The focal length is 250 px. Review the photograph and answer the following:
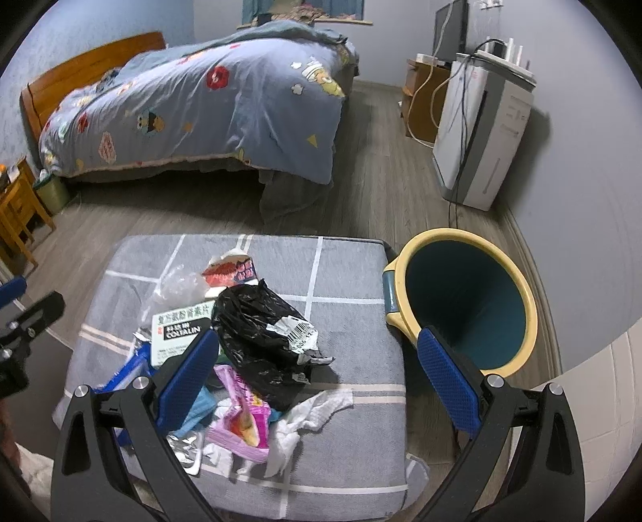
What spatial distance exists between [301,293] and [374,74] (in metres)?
3.082

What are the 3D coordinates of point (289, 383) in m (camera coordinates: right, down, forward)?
(-0.028, 0.120, 0.225)

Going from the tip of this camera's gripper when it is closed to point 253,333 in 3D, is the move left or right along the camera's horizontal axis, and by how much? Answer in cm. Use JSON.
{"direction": "left", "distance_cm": 6.3}

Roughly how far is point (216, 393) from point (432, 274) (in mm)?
412

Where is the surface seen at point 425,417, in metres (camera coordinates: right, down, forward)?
(0.229, 0.329, 0.414)

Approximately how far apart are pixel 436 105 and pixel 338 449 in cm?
155.8

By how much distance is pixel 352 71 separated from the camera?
4.865 feet

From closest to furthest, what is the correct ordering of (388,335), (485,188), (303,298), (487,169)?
1. (388,335)
2. (303,298)
3. (487,169)
4. (485,188)

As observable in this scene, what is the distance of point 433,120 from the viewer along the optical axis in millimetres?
1160

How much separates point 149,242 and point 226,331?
1.002ft

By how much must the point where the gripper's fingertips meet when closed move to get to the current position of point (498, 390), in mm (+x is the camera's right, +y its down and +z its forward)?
(58, 5, -73)

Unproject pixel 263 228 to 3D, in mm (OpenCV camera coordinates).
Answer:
(-170, -107, 752)

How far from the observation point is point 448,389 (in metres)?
0.074

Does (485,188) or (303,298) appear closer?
(303,298)

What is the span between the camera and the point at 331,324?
1.021ft

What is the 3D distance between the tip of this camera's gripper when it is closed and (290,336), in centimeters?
12.3

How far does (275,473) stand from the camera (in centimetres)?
18.5

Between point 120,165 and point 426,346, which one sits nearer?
point 426,346

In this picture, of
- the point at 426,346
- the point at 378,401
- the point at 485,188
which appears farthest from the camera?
the point at 485,188

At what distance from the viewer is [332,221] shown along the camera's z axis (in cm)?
78.2

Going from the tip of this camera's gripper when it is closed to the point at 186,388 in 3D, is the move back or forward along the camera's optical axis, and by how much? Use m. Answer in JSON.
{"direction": "back", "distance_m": 0.056}

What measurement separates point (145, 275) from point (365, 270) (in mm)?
370

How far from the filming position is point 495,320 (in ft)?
1.211

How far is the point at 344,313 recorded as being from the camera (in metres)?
0.321

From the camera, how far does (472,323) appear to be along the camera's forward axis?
438 millimetres

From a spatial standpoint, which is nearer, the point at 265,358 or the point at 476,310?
the point at 265,358

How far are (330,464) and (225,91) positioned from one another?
0.794 meters
